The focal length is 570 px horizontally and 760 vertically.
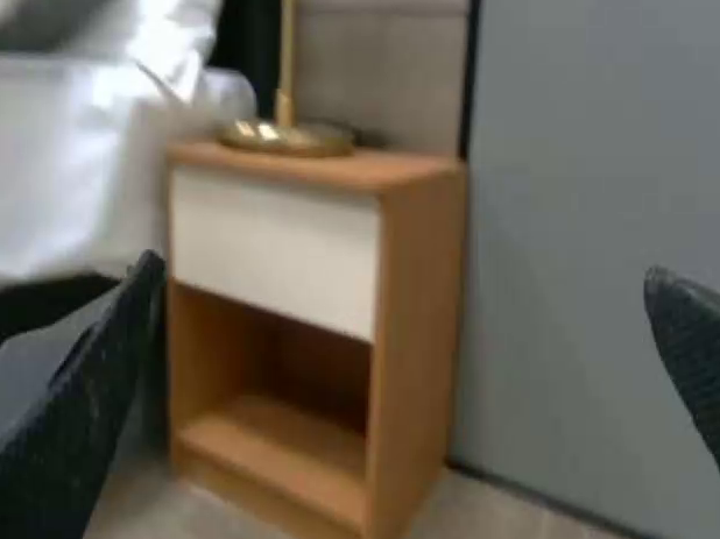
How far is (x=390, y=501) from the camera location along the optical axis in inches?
31.19

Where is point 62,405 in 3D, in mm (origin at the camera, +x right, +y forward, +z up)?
(-44, 83, -15)

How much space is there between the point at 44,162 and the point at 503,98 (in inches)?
25.25

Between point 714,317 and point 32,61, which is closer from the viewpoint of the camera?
point 714,317

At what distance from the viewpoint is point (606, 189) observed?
32.52 inches

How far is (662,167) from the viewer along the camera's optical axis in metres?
0.787

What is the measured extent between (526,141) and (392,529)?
48.0 centimetres

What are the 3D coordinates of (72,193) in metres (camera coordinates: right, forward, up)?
(-0.365, 0.726, 0.072)

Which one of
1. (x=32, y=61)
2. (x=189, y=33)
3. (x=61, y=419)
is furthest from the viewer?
(x=189, y=33)

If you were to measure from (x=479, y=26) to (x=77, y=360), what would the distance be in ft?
2.884

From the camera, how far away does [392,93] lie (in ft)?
3.185

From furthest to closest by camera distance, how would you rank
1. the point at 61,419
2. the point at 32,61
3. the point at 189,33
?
1. the point at 189,33
2. the point at 32,61
3. the point at 61,419

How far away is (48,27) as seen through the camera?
0.791m

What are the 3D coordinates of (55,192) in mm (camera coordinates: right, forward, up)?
(-379, 709, 71)

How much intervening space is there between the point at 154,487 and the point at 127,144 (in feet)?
1.328

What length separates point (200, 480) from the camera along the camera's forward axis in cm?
90.9

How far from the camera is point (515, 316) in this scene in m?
0.917

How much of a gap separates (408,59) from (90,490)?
91.1 cm

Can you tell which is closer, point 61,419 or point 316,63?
point 61,419

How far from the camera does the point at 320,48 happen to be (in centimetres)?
102.5

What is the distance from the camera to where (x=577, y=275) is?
0.861 m

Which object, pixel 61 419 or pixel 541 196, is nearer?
pixel 61 419

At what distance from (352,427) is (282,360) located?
0.233m
